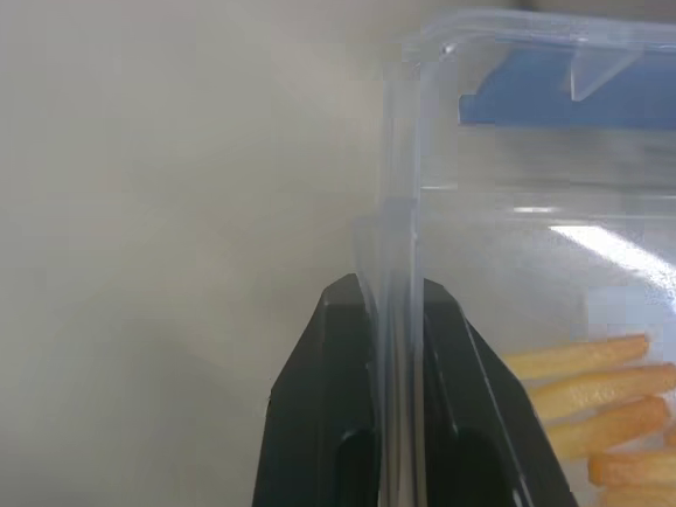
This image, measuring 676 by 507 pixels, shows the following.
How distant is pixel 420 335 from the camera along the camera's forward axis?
0.226 feet

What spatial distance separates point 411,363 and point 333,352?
1.3cm

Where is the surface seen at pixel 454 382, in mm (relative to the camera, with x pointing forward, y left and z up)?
(64, -16, -18)

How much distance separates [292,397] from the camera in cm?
6.2

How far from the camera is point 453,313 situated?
0.07 m

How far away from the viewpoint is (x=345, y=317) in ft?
0.25

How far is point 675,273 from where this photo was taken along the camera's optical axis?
0.403 ft

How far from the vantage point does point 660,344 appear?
0.387 ft

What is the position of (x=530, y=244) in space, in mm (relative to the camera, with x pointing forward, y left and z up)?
(120, -51, 2)

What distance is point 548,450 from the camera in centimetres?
6.0

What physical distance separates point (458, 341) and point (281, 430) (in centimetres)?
2.8

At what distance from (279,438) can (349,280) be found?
35 mm

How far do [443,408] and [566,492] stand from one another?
0.02 meters

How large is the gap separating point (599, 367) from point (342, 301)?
76 mm

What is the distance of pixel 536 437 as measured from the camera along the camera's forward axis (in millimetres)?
61

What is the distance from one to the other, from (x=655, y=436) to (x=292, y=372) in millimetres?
103

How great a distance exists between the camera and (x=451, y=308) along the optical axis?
7.3cm

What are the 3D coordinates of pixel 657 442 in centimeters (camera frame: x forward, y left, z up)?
(11.3, -8.0, -4.8)
